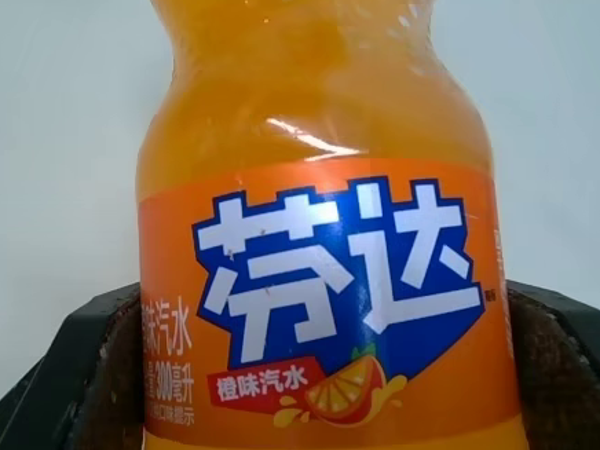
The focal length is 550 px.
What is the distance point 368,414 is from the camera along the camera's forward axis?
6.6 centimetres

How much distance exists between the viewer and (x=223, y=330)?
2.71 inches

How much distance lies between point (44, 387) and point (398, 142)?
0.06 meters

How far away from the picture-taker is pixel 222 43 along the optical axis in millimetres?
85

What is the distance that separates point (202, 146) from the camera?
0.247ft

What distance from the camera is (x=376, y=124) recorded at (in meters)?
0.07

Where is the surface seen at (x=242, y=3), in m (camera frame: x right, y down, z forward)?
(-0.009, -0.035, 0.086)

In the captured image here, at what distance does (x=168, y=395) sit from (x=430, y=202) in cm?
4.4

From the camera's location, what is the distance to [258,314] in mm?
68

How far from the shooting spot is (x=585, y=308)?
0.08 metres

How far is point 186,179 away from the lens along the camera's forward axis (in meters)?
0.07

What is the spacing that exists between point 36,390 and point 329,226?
41 mm

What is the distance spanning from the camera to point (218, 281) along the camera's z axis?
0.07m

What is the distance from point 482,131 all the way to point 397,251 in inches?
1.21

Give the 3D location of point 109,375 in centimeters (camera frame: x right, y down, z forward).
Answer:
(-2.6, 2.0, 7.2)

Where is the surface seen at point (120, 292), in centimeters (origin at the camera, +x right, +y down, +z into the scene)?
(-3.0, 1.1, 8.8)
